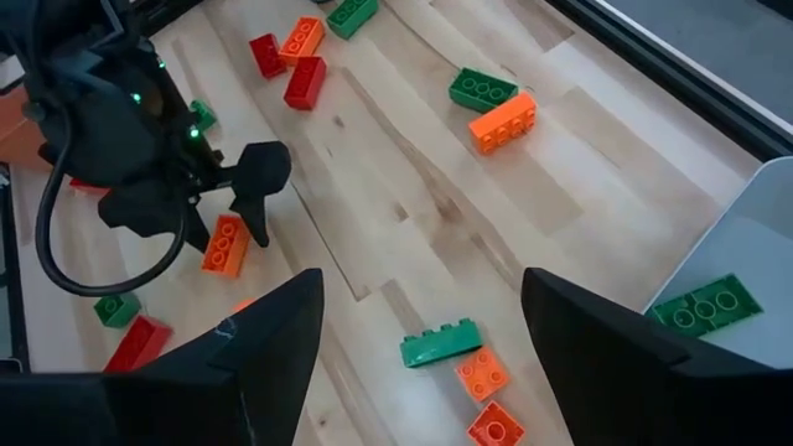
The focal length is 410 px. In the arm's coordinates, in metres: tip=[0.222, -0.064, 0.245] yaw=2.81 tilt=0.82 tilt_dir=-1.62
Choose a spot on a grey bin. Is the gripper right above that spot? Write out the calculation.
Grey bin: pixel (744, 279)
Spot straight below the gripper: (494, 361)
Gap right in the image ≈ 0.193 m
Gap up in the image ≈ 0.056 m
Image right, in the arm's axes = (cos(yaw), sin(yaw)) = (cos(2.81), sin(2.81)) = (-0.946, 0.326)
Image up, in the arm's axes = (-sin(yaw), cos(yaw)) = (-0.326, -0.946)
Move = gap right × image right + gap up × image up = 0.193 × (-0.946, 0.326) + 0.056 × (-0.326, -0.946) = (-0.201, 0.010) m
Target = tip + move = (0.222, -0.064) + (-0.201, 0.010) = (0.021, -0.054) m
Length of the move = √((-0.201)² + 0.010²) = 0.201 m
Lined up (within 0.02 m)? 0.201 ≥ 0.02, so no
